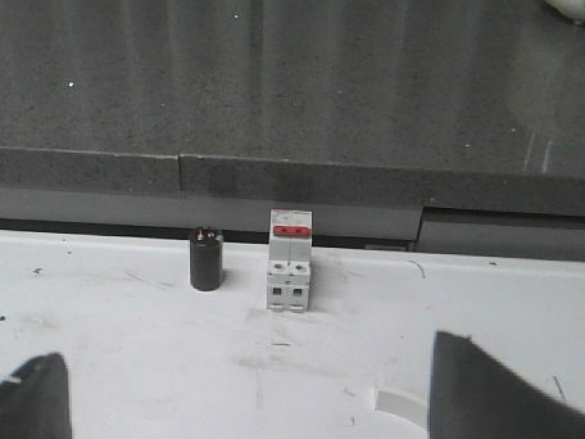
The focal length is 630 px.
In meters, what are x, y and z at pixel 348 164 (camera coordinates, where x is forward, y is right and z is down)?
(0.563, 0.049, -0.048)

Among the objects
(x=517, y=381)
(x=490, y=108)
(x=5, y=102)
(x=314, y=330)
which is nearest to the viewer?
(x=517, y=381)

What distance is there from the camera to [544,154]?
59.2 cm

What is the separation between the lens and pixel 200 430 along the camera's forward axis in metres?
0.433

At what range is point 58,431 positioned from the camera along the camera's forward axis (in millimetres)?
105

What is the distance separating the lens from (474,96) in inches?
27.57

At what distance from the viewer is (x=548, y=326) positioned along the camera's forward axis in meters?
0.546

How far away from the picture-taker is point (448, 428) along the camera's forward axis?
0.111 m

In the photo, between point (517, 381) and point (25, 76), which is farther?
point (25, 76)

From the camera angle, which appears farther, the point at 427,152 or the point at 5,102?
the point at 5,102

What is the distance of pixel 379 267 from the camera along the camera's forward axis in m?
0.597

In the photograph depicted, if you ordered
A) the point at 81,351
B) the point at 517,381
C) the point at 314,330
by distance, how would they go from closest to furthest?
the point at 517,381, the point at 81,351, the point at 314,330

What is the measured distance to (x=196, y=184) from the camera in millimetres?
577

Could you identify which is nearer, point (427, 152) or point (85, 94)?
point (427, 152)

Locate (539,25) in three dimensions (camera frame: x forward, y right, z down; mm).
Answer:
(925, 344, -272)

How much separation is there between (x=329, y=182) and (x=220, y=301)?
0.472 feet

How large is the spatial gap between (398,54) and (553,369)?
44.4 centimetres

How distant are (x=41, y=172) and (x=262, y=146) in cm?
20.5

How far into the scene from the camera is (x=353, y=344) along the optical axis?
1.679ft

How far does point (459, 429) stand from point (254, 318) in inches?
16.94

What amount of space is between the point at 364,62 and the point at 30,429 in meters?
0.728

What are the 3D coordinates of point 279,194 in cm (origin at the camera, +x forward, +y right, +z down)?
(58.2, -1.2, -2.3)

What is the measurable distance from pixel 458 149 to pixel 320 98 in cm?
16.3
